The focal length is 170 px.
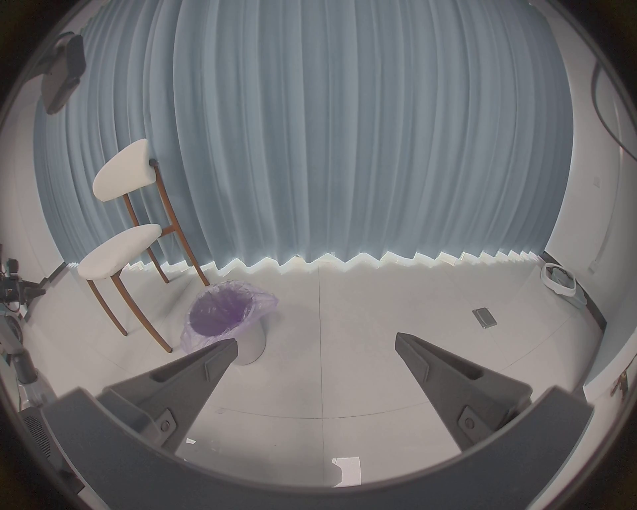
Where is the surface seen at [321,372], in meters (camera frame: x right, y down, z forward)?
(0.016, 0.403, 0.520)

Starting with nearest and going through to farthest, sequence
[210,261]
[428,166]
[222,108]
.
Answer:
1. [222,108]
2. [428,166]
3. [210,261]

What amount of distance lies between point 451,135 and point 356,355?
1081 millimetres

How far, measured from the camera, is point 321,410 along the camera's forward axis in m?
0.413

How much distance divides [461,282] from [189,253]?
1527mm

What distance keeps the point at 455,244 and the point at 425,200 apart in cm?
41.8

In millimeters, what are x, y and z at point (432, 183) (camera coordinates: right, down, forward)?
(593, -368, 740)

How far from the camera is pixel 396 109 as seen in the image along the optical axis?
22.22 inches

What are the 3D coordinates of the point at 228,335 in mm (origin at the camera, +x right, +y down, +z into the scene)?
(-232, 209, 390)

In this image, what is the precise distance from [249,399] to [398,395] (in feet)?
1.603

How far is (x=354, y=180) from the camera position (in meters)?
0.726

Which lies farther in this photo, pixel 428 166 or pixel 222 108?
pixel 428 166

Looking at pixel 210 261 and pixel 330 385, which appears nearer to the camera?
pixel 330 385

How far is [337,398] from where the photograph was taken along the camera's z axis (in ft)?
1.453

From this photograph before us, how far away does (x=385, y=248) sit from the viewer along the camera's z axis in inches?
38.12

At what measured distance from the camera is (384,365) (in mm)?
524

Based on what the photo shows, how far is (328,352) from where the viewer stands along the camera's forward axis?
23.06 inches

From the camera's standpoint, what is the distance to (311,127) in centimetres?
62.9

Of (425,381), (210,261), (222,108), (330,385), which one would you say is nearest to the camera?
(425,381)

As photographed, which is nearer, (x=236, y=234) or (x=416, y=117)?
(x=416, y=117)

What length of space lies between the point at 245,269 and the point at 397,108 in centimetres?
117.3

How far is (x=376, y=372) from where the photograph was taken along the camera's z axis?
508 mm

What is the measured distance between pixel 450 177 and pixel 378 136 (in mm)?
441
